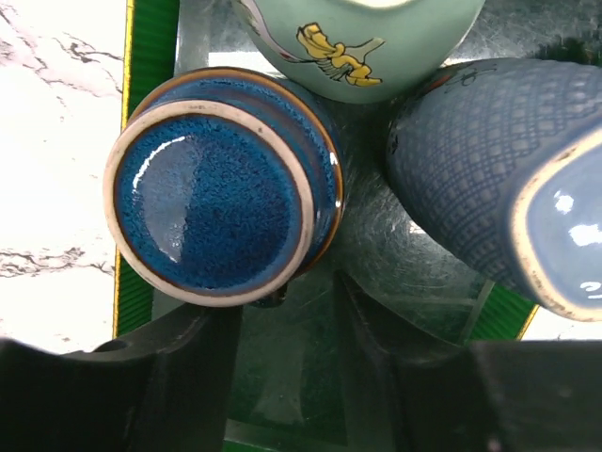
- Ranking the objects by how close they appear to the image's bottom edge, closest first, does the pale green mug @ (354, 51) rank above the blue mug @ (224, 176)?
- No
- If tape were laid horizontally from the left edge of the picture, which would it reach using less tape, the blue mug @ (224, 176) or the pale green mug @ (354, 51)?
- The blue mug
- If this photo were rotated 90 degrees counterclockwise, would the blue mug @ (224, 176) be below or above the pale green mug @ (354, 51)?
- Below
